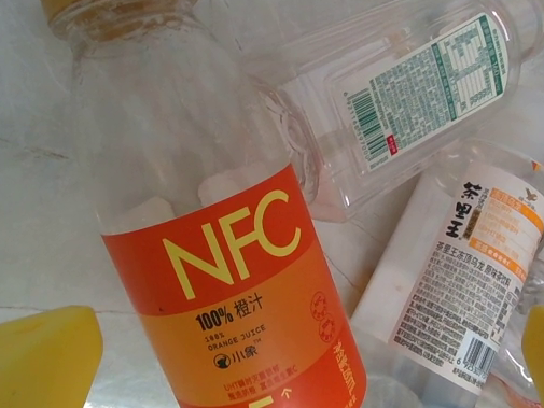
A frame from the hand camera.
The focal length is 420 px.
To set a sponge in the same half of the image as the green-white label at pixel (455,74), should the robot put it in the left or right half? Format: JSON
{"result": "right"}
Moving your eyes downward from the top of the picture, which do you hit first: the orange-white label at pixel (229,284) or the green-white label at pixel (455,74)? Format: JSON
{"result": "the green-white label"}
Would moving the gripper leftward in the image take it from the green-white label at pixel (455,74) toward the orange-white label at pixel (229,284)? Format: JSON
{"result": "yes"}
